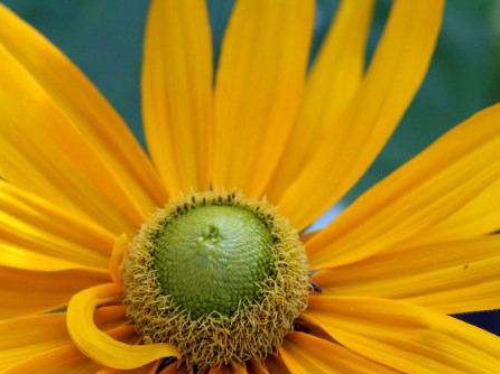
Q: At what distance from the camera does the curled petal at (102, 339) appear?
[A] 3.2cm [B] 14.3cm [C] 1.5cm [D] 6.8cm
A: [B]
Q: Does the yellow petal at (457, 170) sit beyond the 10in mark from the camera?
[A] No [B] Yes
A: [A]
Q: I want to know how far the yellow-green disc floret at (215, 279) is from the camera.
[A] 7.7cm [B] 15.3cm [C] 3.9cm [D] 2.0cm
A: [B]
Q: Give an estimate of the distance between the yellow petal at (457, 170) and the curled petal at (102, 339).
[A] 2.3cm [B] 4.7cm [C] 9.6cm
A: [B]
